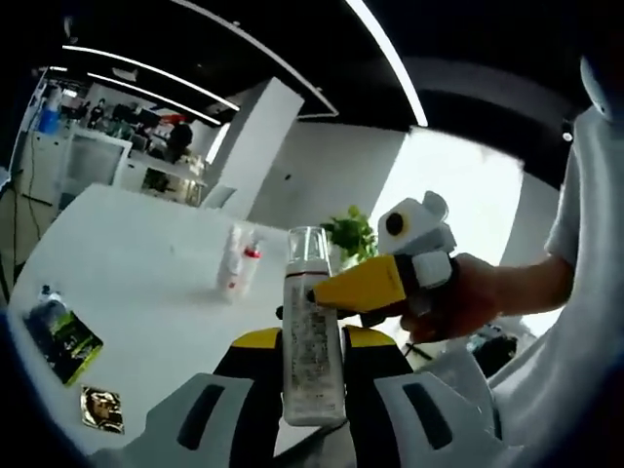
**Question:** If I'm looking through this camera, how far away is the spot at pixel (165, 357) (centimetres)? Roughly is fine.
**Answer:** 21 centimetres

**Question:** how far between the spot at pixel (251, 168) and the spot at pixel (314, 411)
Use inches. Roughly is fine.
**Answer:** 122 inches

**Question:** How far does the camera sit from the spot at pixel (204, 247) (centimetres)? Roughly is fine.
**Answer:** 65 centimetres

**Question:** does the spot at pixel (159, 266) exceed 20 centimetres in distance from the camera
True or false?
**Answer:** true

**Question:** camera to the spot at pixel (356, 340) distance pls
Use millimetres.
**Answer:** 85 millimetres

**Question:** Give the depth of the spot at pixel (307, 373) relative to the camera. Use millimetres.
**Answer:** 75 millimetres

